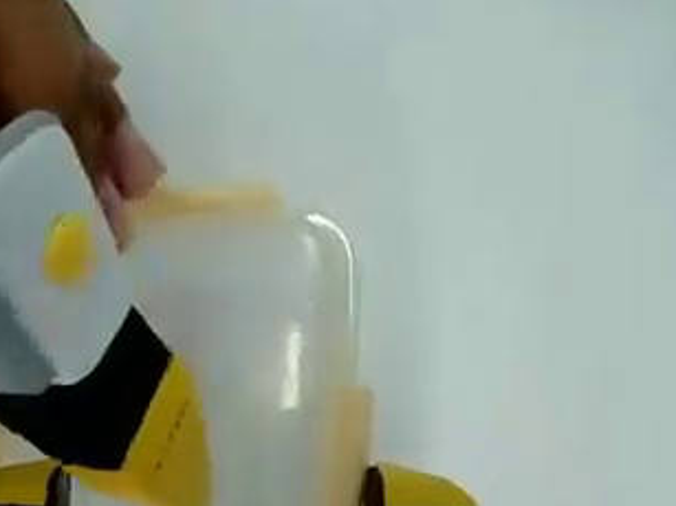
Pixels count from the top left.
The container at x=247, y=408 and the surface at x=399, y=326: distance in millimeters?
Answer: 75 mm
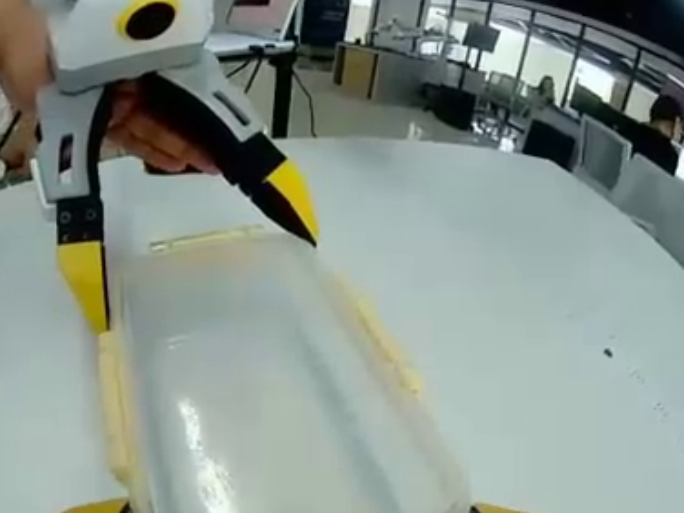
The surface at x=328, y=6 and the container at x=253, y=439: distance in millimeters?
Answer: 5926 mm
